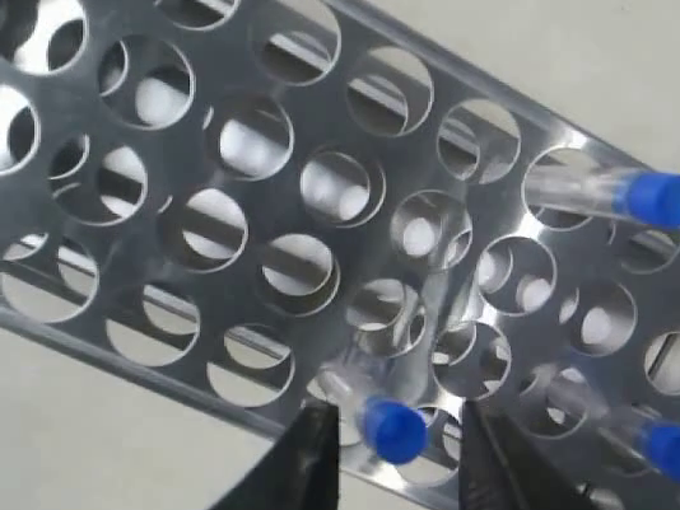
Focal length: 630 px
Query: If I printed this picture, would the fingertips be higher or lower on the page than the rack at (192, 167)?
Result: In the picture, the fingertips appear lower than the rack at (192, 167).
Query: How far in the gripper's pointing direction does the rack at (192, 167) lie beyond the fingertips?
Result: In the pointing direction, the distance still to close between the jaws and the rack at (192, 167) is 50 millimeters.
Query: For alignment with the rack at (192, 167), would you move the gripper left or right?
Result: To reach the rack at (192, 167), the hand has to go left.
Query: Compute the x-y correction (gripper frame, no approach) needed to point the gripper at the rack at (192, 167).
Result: In gripper coordinates, pointing the fingers straight at the rack at (192, 167) calls for a shift of 50 millimeters left and 44 millimeters up.
